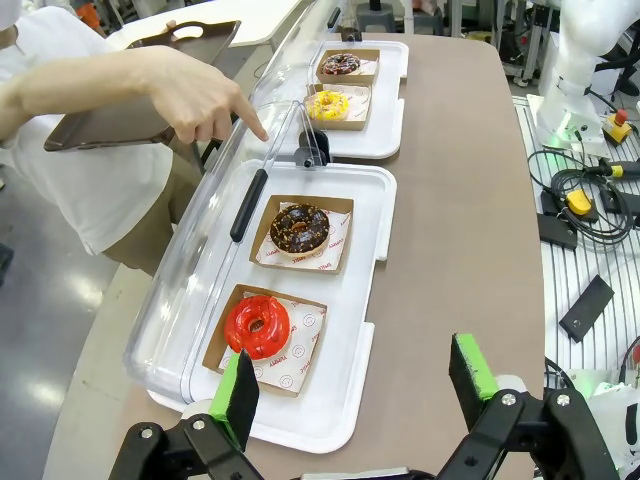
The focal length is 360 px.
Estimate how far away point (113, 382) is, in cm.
134.4
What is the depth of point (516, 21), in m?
2.086
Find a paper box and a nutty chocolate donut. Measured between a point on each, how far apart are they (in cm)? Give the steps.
Paper box: at (316, 262), depth ≈ 55.1 cm
Nutty chocolate donut: at (298, 230), depth ≈ 55.0 cm
Difference in the image plane ≈ 5.6 cm
Depth difference = 55.1 - 55.0 = 0.1 cm
Straight-line distance = √(difference in the image plane² + depth difference²) = √(5.6² + 0.1²) = 5.6 cm
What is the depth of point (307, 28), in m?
0.599
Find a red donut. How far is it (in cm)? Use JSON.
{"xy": [256, 327], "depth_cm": 48.1}
